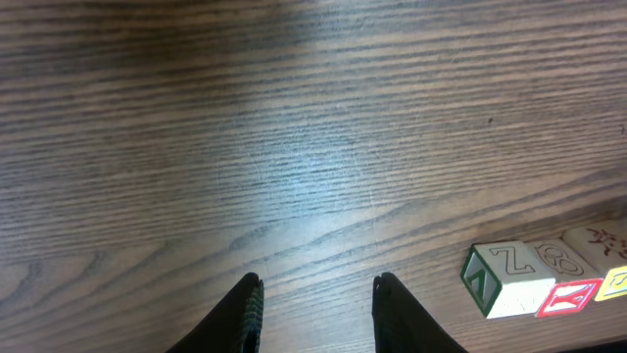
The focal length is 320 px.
Looking at the picture, would you say the small wooden block @ (507, 280) is left or right of the ladybug drawing? left
Toward which side edge of the image should the cream-faced block @ (578, 278) be moved to line up with the gripper? left
So if the arm pushes the gripper 3 cm forward, do the fingertips end up past the cream-faced block @ (578, 278) or not? No
Moving the gripper 3 cm ahead, are its fingertips left short of the ladybug drawing? Yes
